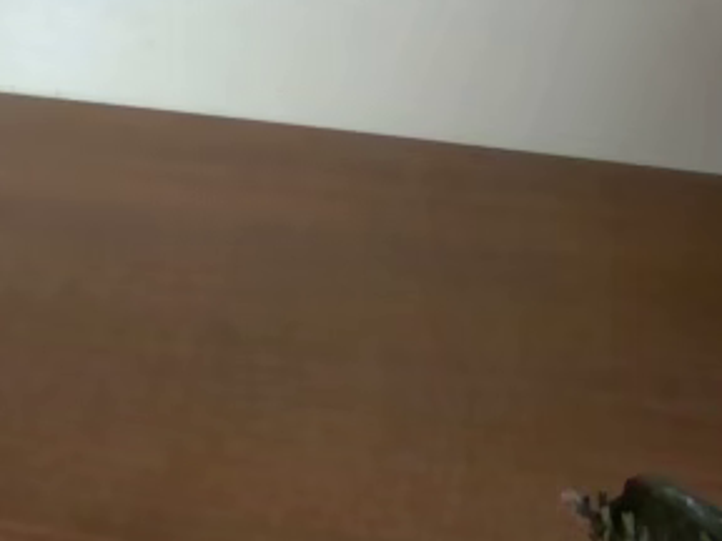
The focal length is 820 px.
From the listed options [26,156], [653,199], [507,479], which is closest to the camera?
[507,479]

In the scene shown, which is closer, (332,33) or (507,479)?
(507,479)

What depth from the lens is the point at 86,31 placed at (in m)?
0.572

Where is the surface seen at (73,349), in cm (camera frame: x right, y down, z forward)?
(-13.3, 3.7, 36.6)

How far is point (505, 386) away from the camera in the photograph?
0.407m

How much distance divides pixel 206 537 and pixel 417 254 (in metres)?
0.240

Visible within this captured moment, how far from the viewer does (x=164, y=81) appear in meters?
0.599

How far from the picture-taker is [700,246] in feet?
1.871

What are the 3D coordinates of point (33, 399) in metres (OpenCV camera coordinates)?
(-0.139, 0.056, 0.334)

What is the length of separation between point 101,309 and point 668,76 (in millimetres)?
459

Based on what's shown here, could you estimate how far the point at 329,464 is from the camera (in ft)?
1.120

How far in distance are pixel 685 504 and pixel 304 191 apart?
1.506 feet

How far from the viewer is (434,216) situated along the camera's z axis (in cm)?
53.8

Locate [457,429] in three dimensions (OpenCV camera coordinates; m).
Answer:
(0.041, 0.069, 0.375)

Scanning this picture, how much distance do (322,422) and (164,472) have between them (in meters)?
0.075

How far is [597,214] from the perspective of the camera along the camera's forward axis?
0.584 m

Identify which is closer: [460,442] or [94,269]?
[460,442]

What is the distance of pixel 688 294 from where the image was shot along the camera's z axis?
1.680ft

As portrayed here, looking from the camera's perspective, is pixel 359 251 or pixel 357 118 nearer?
pixel 359 251

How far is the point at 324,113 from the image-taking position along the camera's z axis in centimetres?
62.8

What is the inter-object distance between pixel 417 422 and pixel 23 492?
170 mm

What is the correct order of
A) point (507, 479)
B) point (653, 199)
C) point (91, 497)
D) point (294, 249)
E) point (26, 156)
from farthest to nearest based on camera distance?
point (653, 199) → point (26, 156) → point (294, 249) → point (507, 479) → point (91, 497)

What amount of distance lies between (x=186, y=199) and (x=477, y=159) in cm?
23.7
